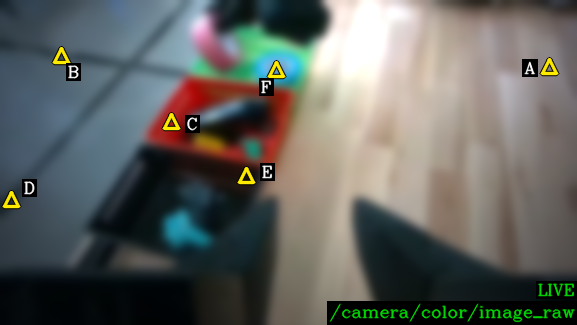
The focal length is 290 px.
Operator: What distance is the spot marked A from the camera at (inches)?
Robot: 16.4 in.
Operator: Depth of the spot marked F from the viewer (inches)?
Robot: 15.4 in.
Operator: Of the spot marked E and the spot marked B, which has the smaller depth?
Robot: The spot marked E.
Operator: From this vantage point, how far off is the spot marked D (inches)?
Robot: 53.6 in.
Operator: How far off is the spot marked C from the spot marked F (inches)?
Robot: 6.0 in.
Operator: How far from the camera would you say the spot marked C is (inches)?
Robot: 14.5 in.
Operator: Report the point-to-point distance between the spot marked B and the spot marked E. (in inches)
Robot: 91.3 in.
